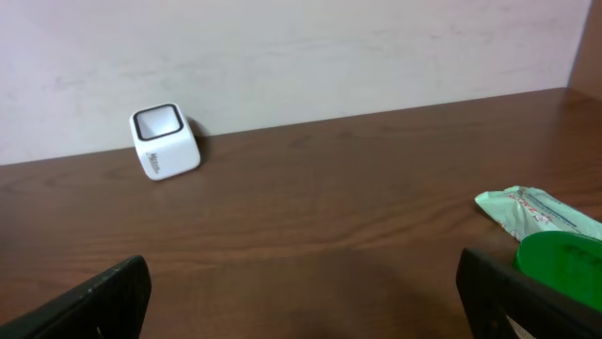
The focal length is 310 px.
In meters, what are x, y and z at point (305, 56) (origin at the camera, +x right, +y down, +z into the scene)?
(0.013, -0.202, 0.550)

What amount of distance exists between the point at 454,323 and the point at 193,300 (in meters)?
0.23

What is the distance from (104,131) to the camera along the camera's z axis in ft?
1.98

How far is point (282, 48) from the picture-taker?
54.2 centimetres

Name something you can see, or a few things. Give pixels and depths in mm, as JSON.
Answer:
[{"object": "pale green packet", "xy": [536, 212], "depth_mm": 288}, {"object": "green cap", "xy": [563, 264], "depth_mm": 185}]

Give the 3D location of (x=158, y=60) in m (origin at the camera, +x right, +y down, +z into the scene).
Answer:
(-0.251, -0.193, 0.544)

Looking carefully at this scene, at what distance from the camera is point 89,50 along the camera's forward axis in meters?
0.53

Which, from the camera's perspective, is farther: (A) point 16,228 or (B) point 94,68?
(B) point 94,68

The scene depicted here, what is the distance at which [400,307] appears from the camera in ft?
0.84

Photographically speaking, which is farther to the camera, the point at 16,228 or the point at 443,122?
the point at 443,122

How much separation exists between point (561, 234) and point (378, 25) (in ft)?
1.45

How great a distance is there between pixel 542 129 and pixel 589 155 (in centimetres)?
8.4

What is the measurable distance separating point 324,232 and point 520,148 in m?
0.32

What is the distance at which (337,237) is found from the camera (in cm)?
33.3

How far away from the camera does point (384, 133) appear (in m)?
0.53

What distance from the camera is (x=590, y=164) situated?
1.265ft

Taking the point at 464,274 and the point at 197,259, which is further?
the point at 197,259

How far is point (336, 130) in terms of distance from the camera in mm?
562
